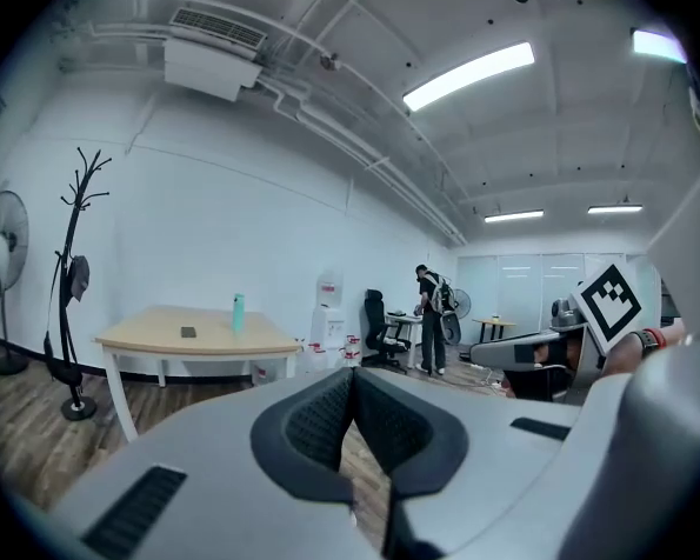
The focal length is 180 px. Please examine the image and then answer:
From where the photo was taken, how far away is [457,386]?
2.24 metres

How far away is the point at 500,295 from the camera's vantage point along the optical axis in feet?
14.54

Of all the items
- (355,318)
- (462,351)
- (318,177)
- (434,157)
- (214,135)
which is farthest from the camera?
(462,351)

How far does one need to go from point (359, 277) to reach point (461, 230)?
4866 mm

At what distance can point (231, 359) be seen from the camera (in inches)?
32.88

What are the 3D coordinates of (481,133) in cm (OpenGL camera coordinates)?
(261.7, 293.8, -247.9)

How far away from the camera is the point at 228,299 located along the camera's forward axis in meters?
1.77

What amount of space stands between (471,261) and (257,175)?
6.29 m

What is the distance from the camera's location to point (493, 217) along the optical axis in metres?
3.74

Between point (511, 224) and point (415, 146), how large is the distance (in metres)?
4.07

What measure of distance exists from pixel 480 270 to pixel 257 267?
20.182ft

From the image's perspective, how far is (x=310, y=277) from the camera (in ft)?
7.96

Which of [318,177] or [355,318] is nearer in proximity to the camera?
[318,177]

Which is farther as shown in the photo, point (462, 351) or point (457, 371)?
point (462, 351)

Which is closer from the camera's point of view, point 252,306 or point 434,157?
point 252,306

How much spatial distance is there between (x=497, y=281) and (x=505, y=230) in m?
1.75

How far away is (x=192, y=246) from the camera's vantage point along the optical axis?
4.992ft

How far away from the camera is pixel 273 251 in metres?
2.11

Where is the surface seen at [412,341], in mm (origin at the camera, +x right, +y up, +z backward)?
(1185, -1182, -3220)

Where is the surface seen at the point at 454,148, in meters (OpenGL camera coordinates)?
(2.317, 2.930, -3.121)

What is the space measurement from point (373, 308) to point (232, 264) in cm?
220.3

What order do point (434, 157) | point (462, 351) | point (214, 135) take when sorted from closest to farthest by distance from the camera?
1. point (214, 135)
2. point (434, 157)
3. point (462, 351)

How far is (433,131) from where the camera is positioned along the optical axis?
281.3 centimetres
